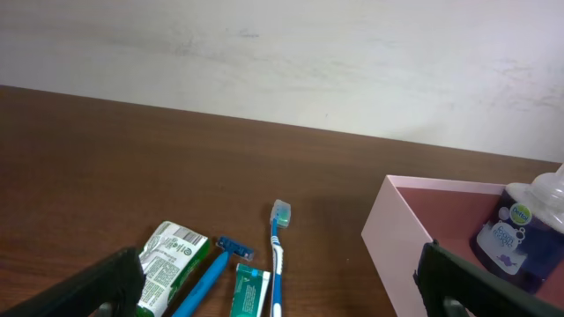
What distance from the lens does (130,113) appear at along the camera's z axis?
21.95 inches

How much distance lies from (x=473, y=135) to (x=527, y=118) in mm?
117

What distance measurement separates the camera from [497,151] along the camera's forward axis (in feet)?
2.252

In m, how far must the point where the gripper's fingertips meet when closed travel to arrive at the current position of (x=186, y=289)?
0.206

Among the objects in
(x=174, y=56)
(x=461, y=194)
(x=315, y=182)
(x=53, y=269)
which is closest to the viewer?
(x=53, y=269)

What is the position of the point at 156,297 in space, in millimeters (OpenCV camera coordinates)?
(-99, 108, 221)

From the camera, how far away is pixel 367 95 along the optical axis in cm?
60.6

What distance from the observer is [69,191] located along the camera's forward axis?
1.128ft

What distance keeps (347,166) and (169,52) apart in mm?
404

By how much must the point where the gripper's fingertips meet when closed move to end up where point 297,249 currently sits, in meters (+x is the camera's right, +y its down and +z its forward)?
(0.017, 0.070, 0.231)

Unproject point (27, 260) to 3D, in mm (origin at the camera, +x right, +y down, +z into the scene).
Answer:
(-234, 93, 260)

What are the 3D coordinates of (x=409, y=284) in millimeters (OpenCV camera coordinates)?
(114, 114, 257)

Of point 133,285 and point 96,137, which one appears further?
point 96,137

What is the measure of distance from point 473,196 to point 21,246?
486 mm

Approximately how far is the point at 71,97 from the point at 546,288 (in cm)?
81.7

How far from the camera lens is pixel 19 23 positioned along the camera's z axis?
52.2 centimetres

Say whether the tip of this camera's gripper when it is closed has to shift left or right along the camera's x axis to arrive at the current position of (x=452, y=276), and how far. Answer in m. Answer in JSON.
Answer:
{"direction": "right", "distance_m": 0.047}

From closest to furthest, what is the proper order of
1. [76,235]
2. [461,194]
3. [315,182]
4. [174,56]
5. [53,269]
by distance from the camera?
[53,269]
[76,235]
[461,194]
[315,182]
[174,56]

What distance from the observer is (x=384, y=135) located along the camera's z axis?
0.656 metres

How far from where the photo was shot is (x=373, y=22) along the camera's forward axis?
0.533m

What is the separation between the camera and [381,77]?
588 millimetres

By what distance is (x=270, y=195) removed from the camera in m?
0.403

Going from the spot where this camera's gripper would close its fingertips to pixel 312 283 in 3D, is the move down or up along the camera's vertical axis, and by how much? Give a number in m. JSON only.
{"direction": "down", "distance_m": 0.093}

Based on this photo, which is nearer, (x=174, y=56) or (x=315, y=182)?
(x=315, y=182)

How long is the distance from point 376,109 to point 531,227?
379 mm

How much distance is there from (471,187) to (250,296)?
281 mm

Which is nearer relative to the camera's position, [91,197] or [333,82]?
[91,197]
